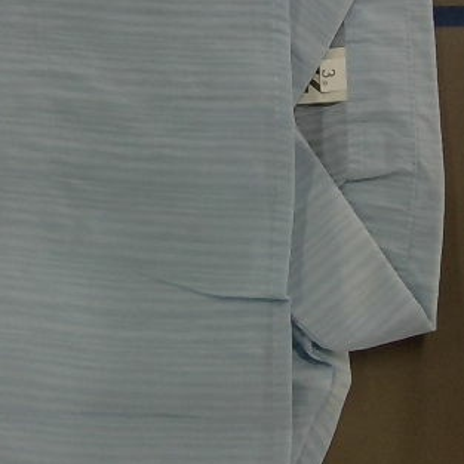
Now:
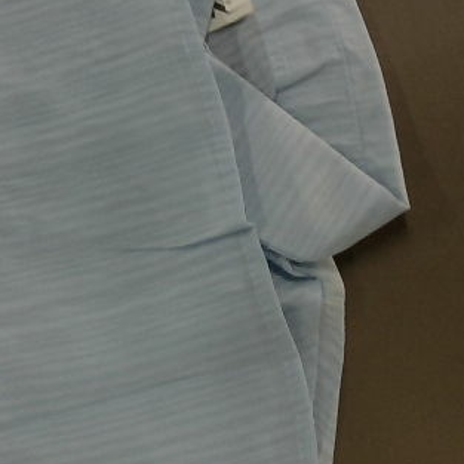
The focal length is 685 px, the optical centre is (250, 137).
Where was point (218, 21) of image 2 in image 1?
[310, 97]
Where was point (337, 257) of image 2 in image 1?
[354, 352]
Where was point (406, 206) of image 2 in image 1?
[433, 328]
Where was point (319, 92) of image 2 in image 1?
[383, 195]
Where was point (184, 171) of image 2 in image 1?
[237, 225]
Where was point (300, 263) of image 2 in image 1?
[321, 348]
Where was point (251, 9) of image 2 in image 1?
[344, 98]
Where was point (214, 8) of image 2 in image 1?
[310, 84]
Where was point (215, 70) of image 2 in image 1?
[296, 143]
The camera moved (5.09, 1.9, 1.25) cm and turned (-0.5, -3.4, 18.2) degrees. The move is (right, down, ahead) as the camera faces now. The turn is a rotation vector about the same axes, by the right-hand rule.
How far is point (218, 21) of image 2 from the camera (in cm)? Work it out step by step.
Match in image 1: (310, 97)
Lens distortion: small
Without the rotation = (310, 97) rotated by (0.5, 3.4, -18.2) degrees = (334, 68)
Parallax in x = 334 - 218 = 116 px
Pixels from centre = 334 - 250 = 84 px
Depth = (focal length * move right - pixels from centre * move ahead) / parallax = (685 * 5.09 - 84 * 1.25) / 116 = (3486.65 - 105) / 116 = 3381.65 / 116 = 29.2 cm
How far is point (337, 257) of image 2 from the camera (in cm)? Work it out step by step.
Match in image 1: (354, 352)
Lens distortion: small
Without the rotation = (354, 352) rotated by (0.5, 3.4, -18.2) degrees = (457, 298)
Parallax in x = 457 - 337 = 120 px
Pixels from centre = 457 - 250 = 207 px
Depth = (focal length * move right - pixels from centre * move ahead) / parallax = (685 * 5.09 - 207 * 1.25) / 120 = (3486.65 - 258.75) / 120 = 3227.9 / 120 = 26.9 cm
